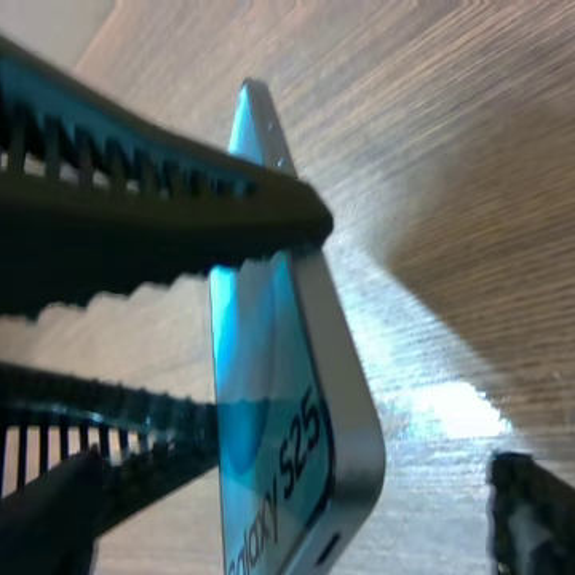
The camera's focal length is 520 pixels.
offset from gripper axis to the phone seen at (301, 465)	right by 0.0 centimetres, then up by 1.5 centimetres
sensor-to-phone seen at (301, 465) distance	7.6 centimetres
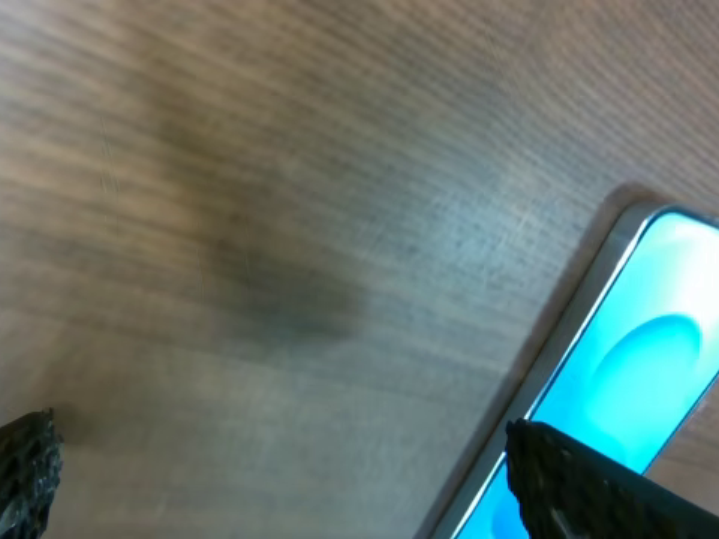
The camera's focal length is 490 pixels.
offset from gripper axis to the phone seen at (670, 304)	right by 10.7 centimetres, then up by 0.4 centimetres
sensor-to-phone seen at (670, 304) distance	13.5 centimetres
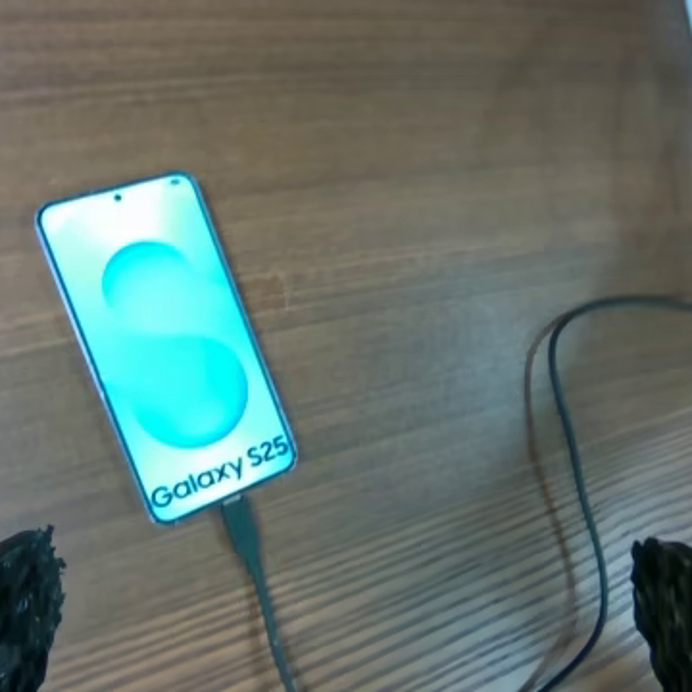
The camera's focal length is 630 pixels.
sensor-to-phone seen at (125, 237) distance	27.0 centimetres
